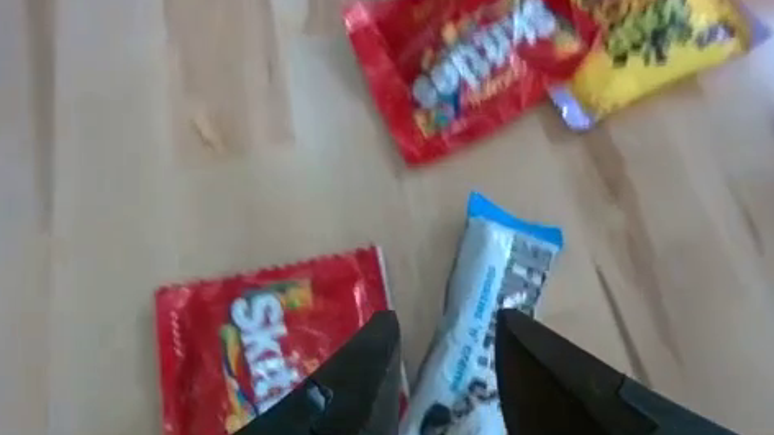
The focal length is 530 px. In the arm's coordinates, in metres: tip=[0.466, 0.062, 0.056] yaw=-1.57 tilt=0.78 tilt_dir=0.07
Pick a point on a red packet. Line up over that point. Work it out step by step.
Red packet: pixel (273, 350)
Spot straight below the gripper: (457, 373)
Gap right in the picture ≈ -0.054 m
Gap up in the picture ≈ 0.009 m
Picture right, in the arm's axes = (cos(yaw), sin(yaw)) = (cos(-1.57), sin(-1.57)) = (0.001, -1.000)
Picture up, in the arm's axes = (-sin(yaw), cos(yaw)) = (1.000, 0.001)
Move = gap right × picture right + gap up × picture up = -0.054 × (0.001, -1.000) + 0.009 × (1.000, 0.001) = (0.009, 0.054) m
Goal = tip + move = (0.466, 0.062) + (0.009, 0.054) = (0.475, 0.116) m
Length of the move = √(0.009² + 0.054²) = 0.055 m
Lined up to begin with (within 0.02 m)? 0.055 ≥ 0.02, so no
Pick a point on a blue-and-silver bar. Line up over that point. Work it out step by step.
Blue-and-silver bar: pixel (492, 284)
Spot straight below the gripper: (457, 373)
Gap right in the picture ≈ 0.011 m
Gap up in the picture ≈ 0.025 m
Picture right, in the arm's axes = (cos(yaw), sin(yaw)) = (cos(-1.57), sin(-1.57)) = (0.001, -1.000)
Picture up, in the arm's axes = (-sin(yaw), cos(yaw)) = (1.000, 0.001)
Move = gap right × picture right + gap up × picture up = 0.011 × (0.001, -1.000) + 0.025 × (1.000, 0.001) = (0.025, -0.011) m
Goal = tip + move = (0.466, 0.062) + (0.025, -0.011) = (0.491, 0.051) m
Length of the move = √(0.025² + (-0.011)²) = 0.027 m
Lined up to begin with (within 0.02 m)? 0.027 ≥ 0.02, so no
